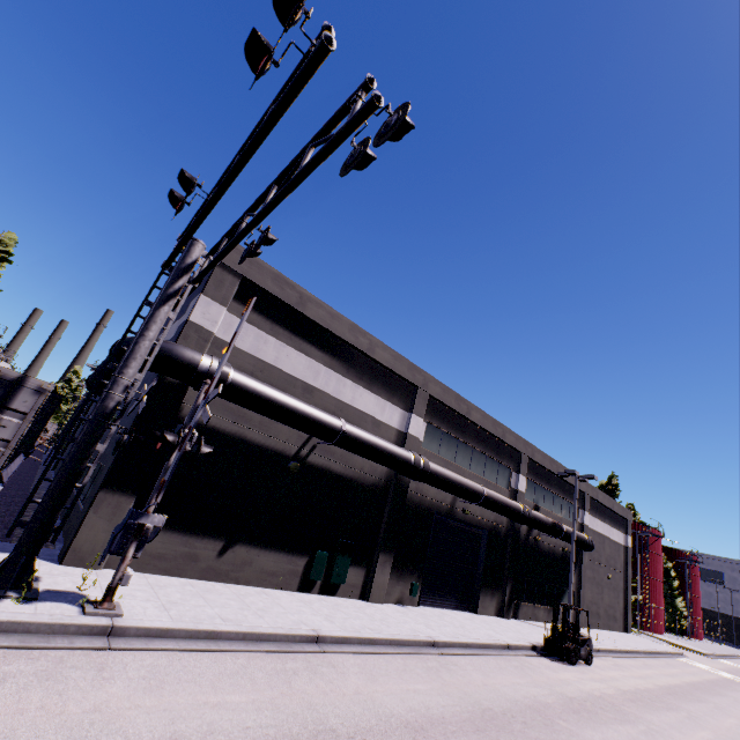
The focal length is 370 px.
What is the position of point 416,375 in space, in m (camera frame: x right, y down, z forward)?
(2.42, 0.27, 19.12)

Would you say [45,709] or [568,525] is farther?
[568,525]

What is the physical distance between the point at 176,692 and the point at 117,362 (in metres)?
8.97

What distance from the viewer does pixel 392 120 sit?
16.4 feet

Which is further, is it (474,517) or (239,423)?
(474,517)

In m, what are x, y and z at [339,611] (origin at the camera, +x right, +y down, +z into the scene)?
(-1.07, 8.40, 12.90)

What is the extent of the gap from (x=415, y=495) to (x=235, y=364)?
1090 cm

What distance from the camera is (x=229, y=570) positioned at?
40.5 ft

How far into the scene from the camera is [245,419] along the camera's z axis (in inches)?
524

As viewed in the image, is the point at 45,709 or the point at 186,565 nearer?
the point at 45,709

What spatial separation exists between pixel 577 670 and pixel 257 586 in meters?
14.0

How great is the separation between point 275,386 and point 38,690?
9.86 metres

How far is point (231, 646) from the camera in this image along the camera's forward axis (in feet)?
26.8

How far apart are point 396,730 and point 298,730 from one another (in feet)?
6.63

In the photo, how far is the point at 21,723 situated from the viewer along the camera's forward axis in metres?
4.56

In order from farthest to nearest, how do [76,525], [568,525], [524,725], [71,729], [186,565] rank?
[568,525], [186,565], [76,525], [524,725], [71,729]

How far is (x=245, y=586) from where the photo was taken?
12.5 meters

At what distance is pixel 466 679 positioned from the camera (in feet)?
34.9

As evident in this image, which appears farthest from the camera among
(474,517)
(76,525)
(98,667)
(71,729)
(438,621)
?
(474,517)

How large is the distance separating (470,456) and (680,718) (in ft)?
40.9

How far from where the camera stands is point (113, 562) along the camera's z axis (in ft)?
34.1

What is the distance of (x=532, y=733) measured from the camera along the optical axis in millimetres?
8375

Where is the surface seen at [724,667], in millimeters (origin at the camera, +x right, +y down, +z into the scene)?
(30396, 25536, 31734)
